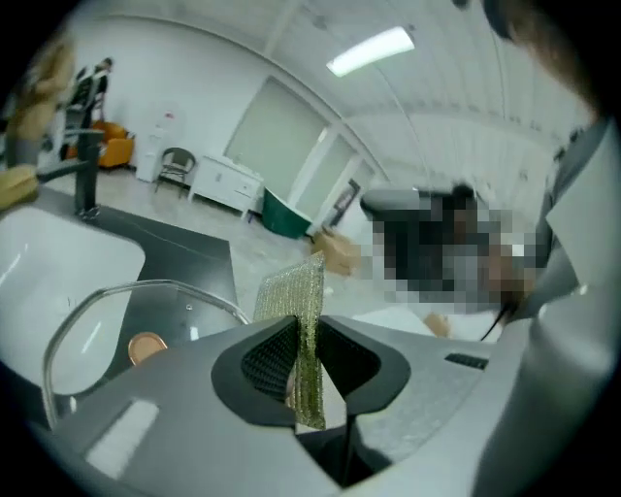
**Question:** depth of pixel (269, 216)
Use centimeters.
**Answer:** around 270.5cm

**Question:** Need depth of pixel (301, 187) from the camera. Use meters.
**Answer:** around 3.281m

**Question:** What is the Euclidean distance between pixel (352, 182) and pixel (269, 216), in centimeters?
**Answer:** around 279.4cm

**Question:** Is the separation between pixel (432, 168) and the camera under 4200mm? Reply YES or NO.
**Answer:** YES

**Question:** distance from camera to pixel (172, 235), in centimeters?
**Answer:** around 27.8cm

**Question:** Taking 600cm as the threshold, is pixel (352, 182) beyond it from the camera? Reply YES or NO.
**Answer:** NO

